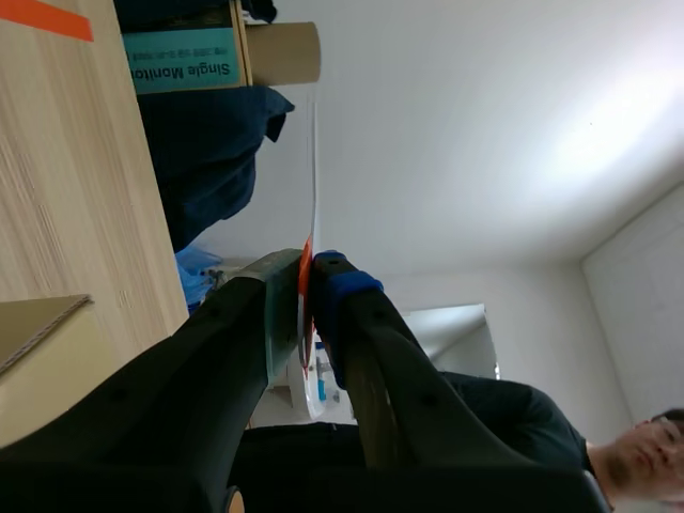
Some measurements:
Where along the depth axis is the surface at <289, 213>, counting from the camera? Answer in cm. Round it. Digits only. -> 178
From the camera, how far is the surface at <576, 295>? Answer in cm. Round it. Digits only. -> 255
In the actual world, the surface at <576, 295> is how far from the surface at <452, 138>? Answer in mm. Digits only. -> 1669
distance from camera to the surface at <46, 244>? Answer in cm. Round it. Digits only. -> 28
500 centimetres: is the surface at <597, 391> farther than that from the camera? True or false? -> false
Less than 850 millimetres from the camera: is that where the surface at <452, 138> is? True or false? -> false
